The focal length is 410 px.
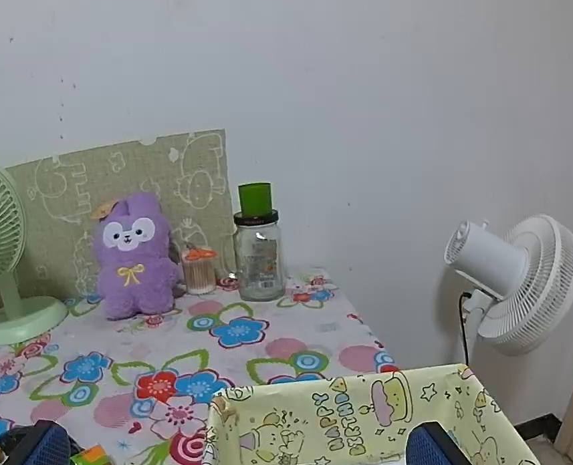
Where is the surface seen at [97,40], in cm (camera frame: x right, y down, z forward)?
(-32.8, -37.1, 64.5)

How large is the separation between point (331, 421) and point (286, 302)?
14.83 inches

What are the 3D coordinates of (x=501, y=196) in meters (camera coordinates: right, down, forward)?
(0.500, -0.103, 0.867)

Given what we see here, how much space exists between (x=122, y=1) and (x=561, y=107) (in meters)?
1.004

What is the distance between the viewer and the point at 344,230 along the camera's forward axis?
816 millimetres

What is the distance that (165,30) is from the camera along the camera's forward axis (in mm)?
669

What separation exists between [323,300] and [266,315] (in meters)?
0.099

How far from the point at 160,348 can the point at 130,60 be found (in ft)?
1.676

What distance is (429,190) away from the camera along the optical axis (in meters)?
0.830

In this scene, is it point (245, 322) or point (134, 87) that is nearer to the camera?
point (245, 322)

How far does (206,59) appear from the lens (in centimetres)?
69.6

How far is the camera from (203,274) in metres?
0.702

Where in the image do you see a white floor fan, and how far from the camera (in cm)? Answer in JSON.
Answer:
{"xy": [517, 285], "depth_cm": 68.7}

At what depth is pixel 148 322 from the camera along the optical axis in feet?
1.992

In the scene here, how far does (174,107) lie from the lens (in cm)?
70.5

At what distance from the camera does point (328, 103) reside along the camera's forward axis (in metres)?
0.755

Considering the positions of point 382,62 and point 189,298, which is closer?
point 189,298

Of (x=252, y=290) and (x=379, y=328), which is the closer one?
(x=252, y=290)
